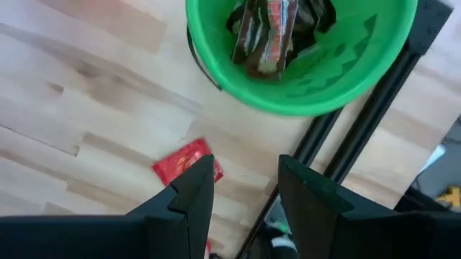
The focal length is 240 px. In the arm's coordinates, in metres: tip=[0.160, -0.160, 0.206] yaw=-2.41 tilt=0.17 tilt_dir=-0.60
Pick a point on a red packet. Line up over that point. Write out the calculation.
Red packet: pixel (171, 166)
Spot straight below the gripper: (243, 110)
Gap right in the image ≈ -0.100 m
Gap up in the image ≈ -0.078 m
Image right, in the arm's axes = (cos(yaw), sin(yaw)) = (cos(-2.41), sin(-2.41)) = (-0.744, -0.668)
Image up, in the arm's axes = (-sin(yaw), cos(yaw)) = (0.668, -0.744)
Move = gap right × image right + gap up × image up = -0.100 × (-0.744, -0.668) + (-0.078) × (0.668, -0.744) = (0.022, 0.125) m
Target = tip + move = (0.160, -0.160) + (0.022, 0.125) = (0.182, -0.035) m
Distance to move = √(0.022² + 0.125²) = 0.127 m
Lined up before the move (within 0.02 m)? 0.127 ≥ 0.02, so no
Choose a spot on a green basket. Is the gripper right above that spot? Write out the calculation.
Green basket: pixel (330, 75)
Spot straight below the gripper: (243, 110)
Gap right in the image ≈ 0.080 m
Gap up in the image ≈ 0.044 m
Image right, in the arm's axes = (cos(yaw), sin(yaw)) = (cos(-2.41), sin(-2.41)) = (-0.744, -0.668)
Image up, in the arm's axes = (-sin(yaw), cos(yaw)) = (0.668, -0.744)
Move = gap right × image right + gap up × image up = 0.080 × (-0.744, -0.668) + 0.044 × (0.668, -0.744) = (-0.030, -0.086) m
Target = tip + move = (0.160, -0.160) + (-0.030, -0.086) = (0.130, -0.246) m
Distance to move = √((-0.030)² + (-0.086)²) = 0.091 m
Lined up (within 0.02 m)? 0.091 ≥ 0.02, so no
